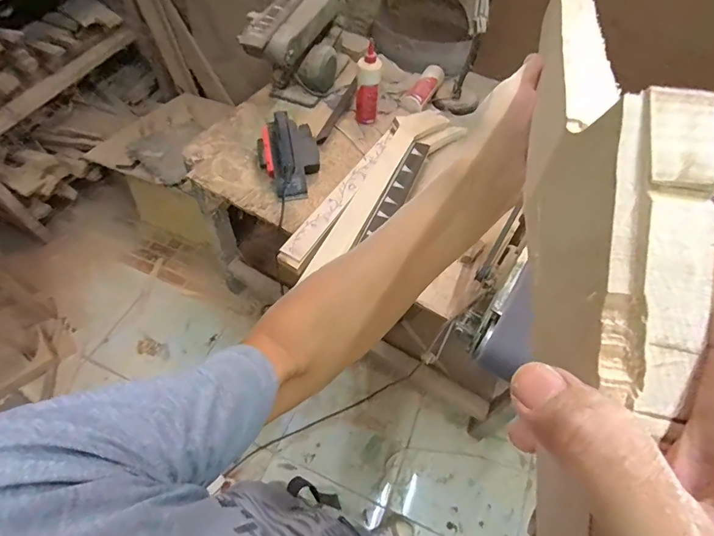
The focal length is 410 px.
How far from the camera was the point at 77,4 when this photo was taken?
157.6cm

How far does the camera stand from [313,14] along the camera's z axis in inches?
41.47

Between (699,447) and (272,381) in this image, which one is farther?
(272,381)

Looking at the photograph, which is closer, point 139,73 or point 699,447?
point 699,447

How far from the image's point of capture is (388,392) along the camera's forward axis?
4.726ft

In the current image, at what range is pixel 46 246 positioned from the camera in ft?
5.684

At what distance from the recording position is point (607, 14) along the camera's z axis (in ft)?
4.111

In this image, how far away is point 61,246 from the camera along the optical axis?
175.8 cm

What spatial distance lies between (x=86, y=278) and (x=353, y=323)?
1774mm

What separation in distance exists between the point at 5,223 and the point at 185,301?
822 millimetres

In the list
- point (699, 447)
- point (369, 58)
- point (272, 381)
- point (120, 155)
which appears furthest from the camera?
point (120, 155)

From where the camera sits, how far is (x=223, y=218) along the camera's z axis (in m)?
1.336

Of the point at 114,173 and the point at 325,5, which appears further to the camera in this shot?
the point at 114,173

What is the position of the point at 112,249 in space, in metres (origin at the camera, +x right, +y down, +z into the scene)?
(-1.082, -0.082, 1.771)

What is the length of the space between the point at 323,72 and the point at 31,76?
114.3 centimetres

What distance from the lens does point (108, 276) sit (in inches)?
66.66

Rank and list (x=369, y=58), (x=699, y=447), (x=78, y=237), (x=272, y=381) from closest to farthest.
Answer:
1. (x=699, y=447)
2. (x=272, y=381)
3. (x=369, y=58)
4. (x=78, y=237)

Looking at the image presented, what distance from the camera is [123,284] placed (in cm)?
165.9

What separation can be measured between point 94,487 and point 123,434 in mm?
42

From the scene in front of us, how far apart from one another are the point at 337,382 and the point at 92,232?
4.248 ft

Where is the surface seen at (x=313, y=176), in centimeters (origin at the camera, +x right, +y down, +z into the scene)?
(-12.0, -24.6, 108.6)

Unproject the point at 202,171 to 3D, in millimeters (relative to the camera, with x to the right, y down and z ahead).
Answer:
(-414, -258, 1076)

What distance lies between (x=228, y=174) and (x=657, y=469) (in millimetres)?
1113
